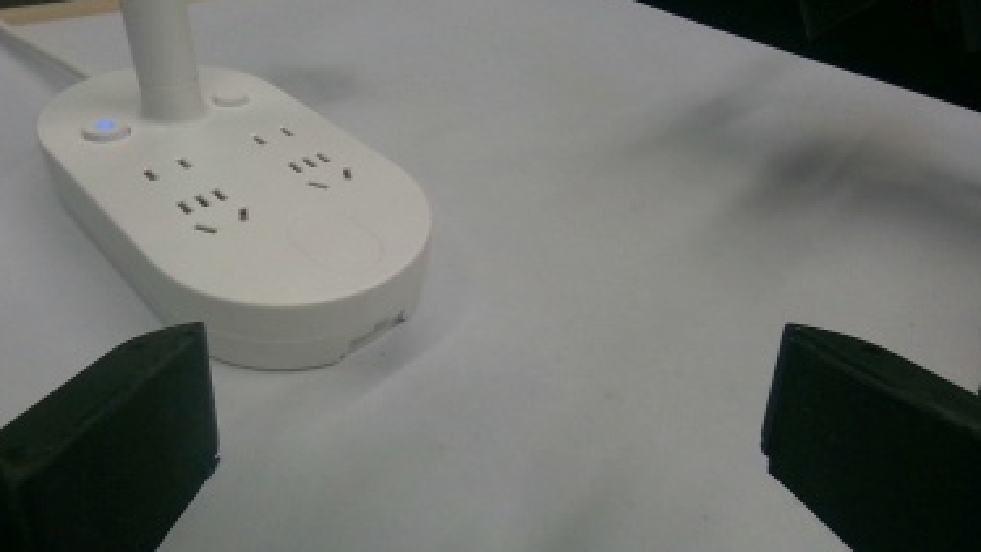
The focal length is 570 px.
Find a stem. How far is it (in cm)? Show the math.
Position in the image: (160, 51)
Endpoints: (134, 58), (191, 49)
Apparent size = sqrt((191 - 134)^2 + (58 - 49)^2) = 58 px
True size: about 2.1 cm
Distance from the camera = focal length * true size / apparent size = 570 * 2.1 / 58 = 20.6 cm
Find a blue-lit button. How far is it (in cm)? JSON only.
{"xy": [100, 124], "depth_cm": 21.7}
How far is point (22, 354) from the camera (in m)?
0.176
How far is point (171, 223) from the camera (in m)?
0.183
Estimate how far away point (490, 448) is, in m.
0.172
